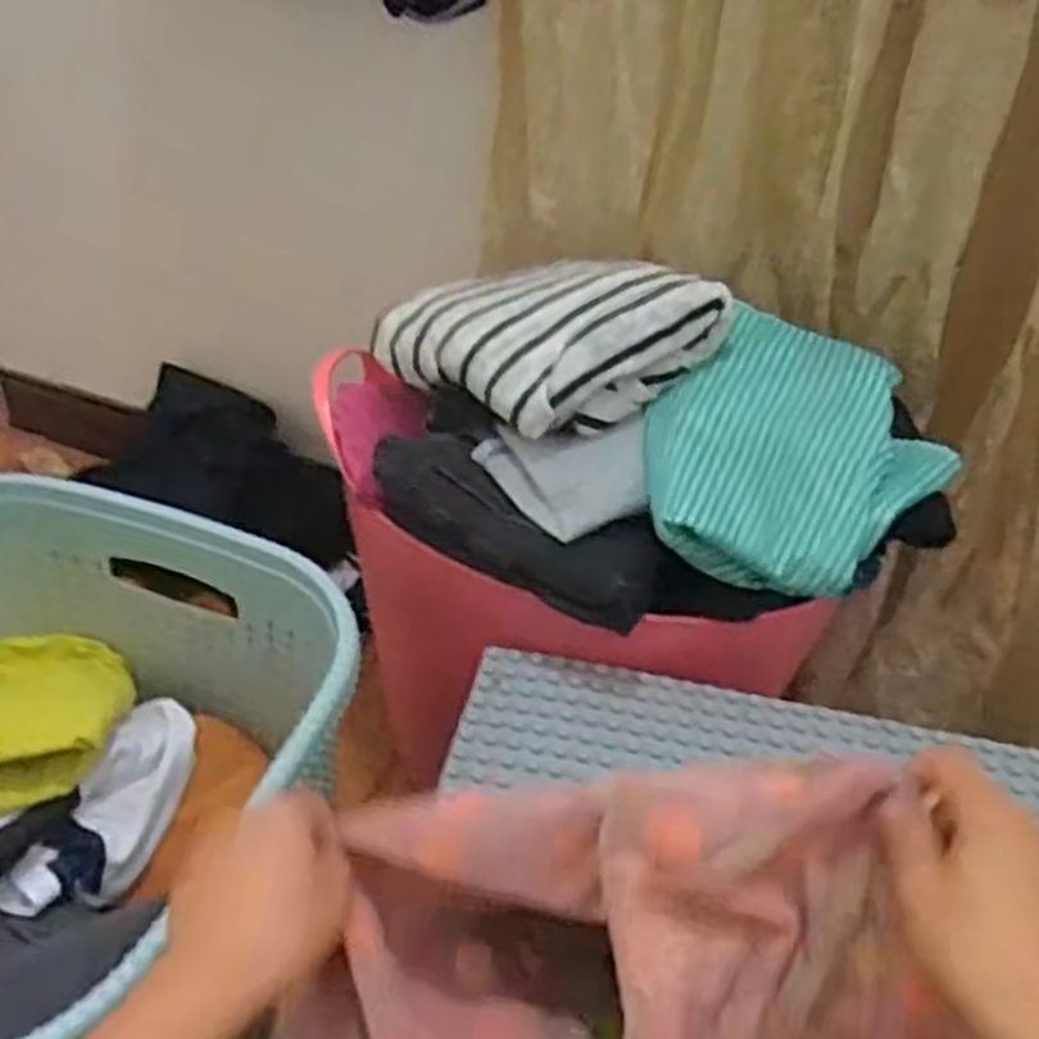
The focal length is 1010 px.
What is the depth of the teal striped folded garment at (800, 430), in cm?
72.8
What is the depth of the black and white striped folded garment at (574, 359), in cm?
78.5
